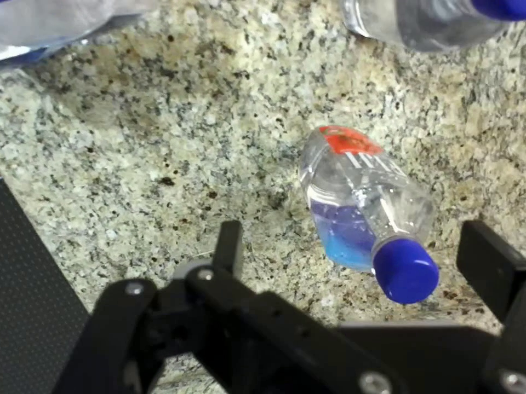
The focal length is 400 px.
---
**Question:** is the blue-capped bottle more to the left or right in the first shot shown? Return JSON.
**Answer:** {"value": "right"}

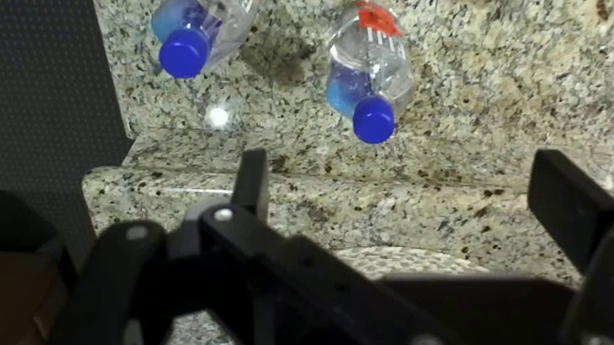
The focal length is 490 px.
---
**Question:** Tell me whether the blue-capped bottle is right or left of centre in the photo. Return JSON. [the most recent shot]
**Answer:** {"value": "left"}

